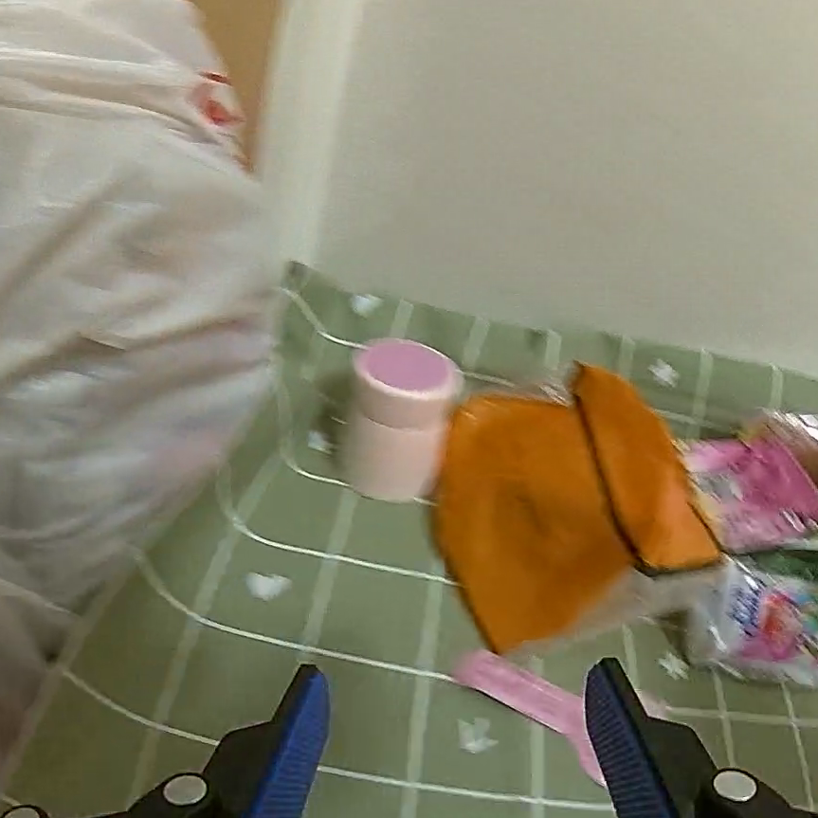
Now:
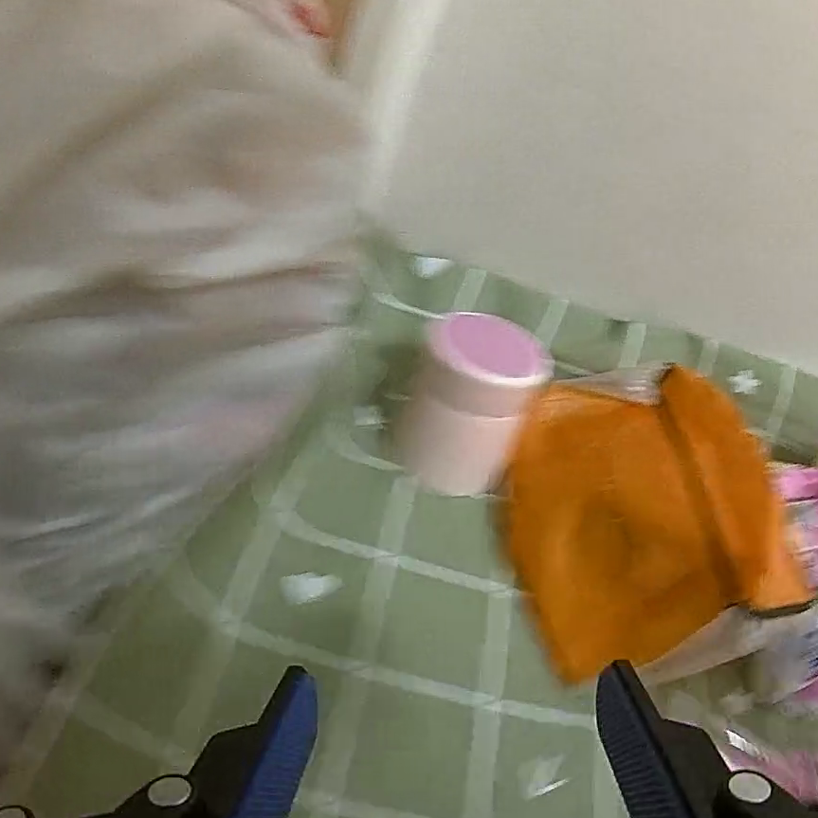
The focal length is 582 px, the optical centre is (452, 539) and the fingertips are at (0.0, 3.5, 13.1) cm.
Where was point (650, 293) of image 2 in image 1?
[570, 304]
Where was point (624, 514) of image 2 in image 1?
[535, 500]
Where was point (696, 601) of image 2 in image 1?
[601, 569]
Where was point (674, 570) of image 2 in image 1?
[579, 543]
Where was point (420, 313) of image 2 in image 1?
[351, 345]
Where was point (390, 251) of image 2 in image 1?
[332, 293]
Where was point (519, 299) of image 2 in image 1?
[446, 323]
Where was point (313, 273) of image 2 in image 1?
[233, 324]
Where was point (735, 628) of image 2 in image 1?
[639, 589]
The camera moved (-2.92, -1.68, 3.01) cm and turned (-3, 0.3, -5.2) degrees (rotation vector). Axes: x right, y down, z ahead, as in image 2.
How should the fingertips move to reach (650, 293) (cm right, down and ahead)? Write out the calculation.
Match in image 1: (570, 304)
Lens distortion: too large to triangulate
Depth by eye ≈ 28.2 cm
Right of the camera ≈ 10.7 cm
Down from the camera ≈ -13.3 cm
From the fingertips = (right, down, depth) - fingertips = (10.7, -13.3, 28.2) - (0.0, 3.5, 13.1) = (10.7, -16.8, 15.1) cm
Between the fingers? no
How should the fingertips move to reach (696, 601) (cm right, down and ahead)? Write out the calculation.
Match in image 1: (601, 569)
Lens distortion: too large to triangulate
Depth by eye ≈ 18.9 cm
Right of the camera ≈ 8.5 cm
Down from the camera ≈ 2.2 cm
From the fingertips = (right, down, depth) - fingertips = (8.5, 2.2, 18.9) - (0.0, 3.5, 13.1) = (8.5, -1.3, 5.8) cm
Between the fingers? no
